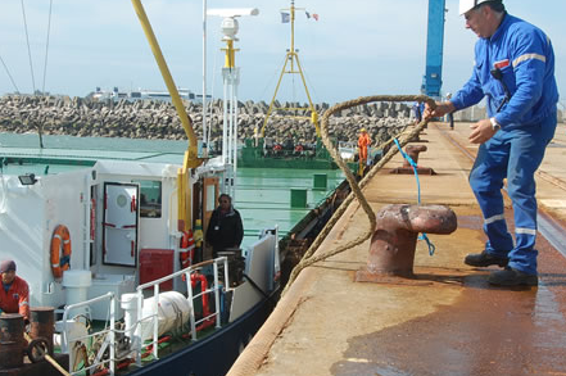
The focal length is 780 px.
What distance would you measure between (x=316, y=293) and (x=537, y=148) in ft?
5.37

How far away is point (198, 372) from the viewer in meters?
8.27

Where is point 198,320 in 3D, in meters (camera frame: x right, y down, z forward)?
(-1.00, 1.56, 9.16)

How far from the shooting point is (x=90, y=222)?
29.5 feet

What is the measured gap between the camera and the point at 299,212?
1716cm

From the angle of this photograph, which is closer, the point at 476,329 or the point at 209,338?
the point at 476,329

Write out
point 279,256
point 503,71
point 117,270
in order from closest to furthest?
point 503,71 → point 117,270 → point 279,256

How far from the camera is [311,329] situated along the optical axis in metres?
4.14

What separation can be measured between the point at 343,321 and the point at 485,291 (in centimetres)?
123

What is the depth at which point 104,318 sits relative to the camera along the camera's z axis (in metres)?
8.59

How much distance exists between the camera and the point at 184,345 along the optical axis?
8042 mm

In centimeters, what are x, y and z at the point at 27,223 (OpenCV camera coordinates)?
(-261, 37, 790)

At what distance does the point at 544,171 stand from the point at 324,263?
10.9 meters

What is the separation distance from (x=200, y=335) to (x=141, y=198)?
211 cm

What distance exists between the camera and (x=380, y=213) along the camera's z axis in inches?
200

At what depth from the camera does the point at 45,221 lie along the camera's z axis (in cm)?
791

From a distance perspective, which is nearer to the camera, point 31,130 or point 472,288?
point 472,288

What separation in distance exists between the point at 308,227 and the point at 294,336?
11.9 m

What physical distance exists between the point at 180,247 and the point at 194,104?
63.9 m

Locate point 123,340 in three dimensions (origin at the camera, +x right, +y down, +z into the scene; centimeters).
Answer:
(-146, 140, 707)

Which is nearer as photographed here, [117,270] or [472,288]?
[472,288]

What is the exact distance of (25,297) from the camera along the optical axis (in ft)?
21.8

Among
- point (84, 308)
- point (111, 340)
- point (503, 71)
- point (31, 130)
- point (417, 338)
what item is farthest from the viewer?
point (31, 130)
